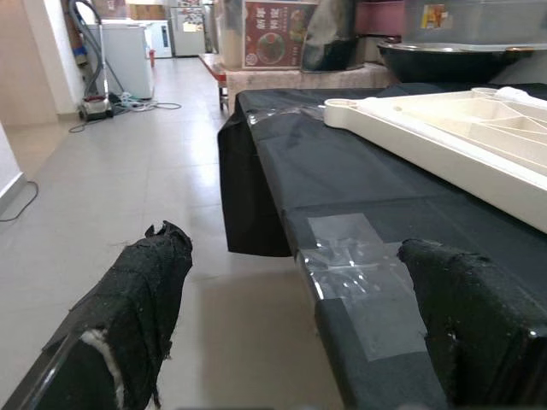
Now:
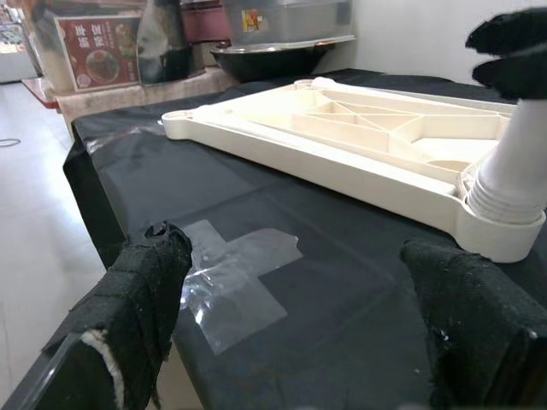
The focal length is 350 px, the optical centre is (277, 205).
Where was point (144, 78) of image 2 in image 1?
[305, 64]
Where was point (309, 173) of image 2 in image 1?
[489, 192]
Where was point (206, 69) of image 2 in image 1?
[365, 64]
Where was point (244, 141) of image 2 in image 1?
[411, 141]
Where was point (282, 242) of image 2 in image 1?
hidden
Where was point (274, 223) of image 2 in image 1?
[441, 237]
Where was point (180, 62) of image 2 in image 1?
[343, 53]
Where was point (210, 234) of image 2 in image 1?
[367, 230]
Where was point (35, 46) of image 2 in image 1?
[219, 24]
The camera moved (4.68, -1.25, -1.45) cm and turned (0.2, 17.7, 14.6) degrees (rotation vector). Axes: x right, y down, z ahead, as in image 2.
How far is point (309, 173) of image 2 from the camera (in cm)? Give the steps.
Same point in image 1: (489, 192)
Lens distortion: small
With the camera's turn undone = (489, 192) rotated by (-0.2, -17.7, -14.6) degrees = (354, 161)
Shift in x = 354 - 309 = 45 px
Pixels from centre = 354 - 277 = 77 px
Depth = (focal length · move right - pixels from centre · move ahead) / shift = (350 · 4.68 - 77 · (-1.45)) / 45 = (1638 - (-111.65)) / 45 = 1749.65 / 45 = 38.9 cm
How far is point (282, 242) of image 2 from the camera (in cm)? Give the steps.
Same point in image 1: hidden, so can't triangulate
Depth by eye ≈ 30.1 cm
